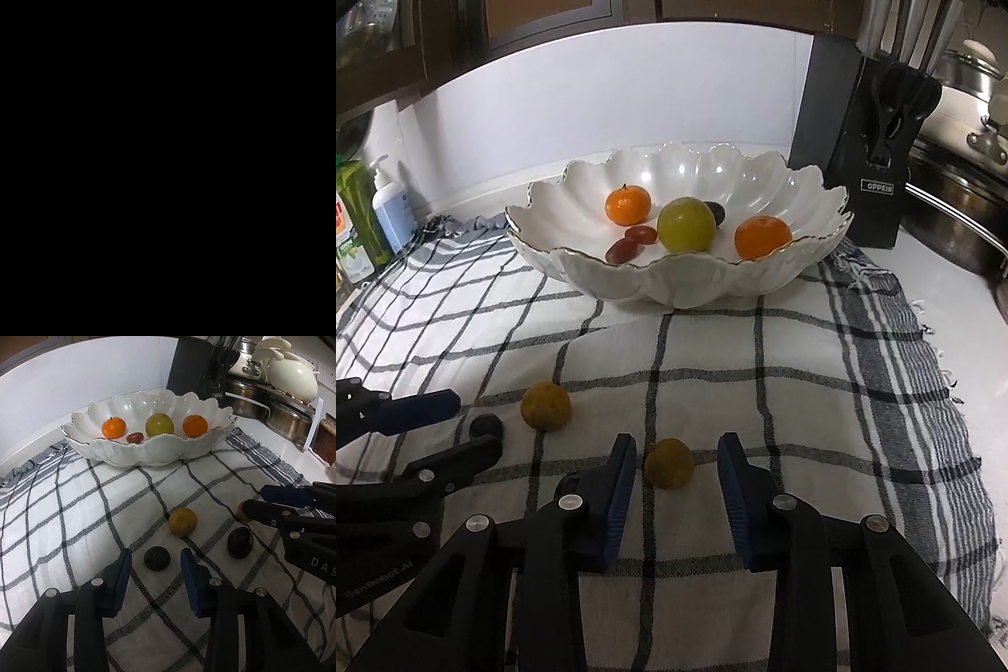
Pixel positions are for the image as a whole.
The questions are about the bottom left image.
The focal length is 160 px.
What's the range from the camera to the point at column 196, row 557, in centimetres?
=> 13 centimetres
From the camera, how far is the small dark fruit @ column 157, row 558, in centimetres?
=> 12 centimetres
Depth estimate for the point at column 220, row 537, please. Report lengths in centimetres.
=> 15 centimetres
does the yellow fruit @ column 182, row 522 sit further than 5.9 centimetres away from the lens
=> Yes
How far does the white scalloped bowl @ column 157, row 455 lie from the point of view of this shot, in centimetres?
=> 16 centimetres
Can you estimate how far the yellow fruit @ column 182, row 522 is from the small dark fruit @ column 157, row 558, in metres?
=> 0.04 metres
